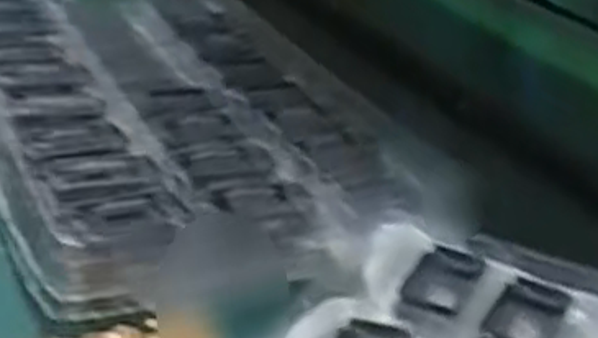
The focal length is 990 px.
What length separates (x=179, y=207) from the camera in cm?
63.6

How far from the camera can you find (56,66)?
2.771 feet

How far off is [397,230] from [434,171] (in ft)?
0.69

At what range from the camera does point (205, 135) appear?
0.74m

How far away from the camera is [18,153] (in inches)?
26.84

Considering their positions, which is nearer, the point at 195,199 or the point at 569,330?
the point at 569,330

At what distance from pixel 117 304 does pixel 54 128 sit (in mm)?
182

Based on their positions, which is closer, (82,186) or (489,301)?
(489,301)

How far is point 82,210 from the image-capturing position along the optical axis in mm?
628

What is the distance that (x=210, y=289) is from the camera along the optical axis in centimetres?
61.4

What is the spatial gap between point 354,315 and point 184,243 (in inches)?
5.90

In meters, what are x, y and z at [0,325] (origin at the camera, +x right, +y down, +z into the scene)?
(-0.183, 0.096, 0.607)

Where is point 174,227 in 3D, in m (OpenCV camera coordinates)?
(-0.078, 0.036, 0.615)

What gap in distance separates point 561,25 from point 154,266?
2.505ft

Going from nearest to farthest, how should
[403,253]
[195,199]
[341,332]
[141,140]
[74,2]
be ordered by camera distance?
[341,332] → [403,253] → [195,199] → [141,140] → [74,2]

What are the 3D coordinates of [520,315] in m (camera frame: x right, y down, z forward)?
(0.118, 0.078, 0.527)

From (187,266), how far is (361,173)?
177mm

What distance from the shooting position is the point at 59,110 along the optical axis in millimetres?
765

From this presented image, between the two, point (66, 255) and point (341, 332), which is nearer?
point (341, 332)

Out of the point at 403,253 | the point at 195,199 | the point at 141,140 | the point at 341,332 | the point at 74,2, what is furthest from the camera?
the point at 74,2

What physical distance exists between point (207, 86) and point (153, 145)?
143mm

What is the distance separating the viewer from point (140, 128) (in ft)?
2.41

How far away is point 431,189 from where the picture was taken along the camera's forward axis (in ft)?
2.49
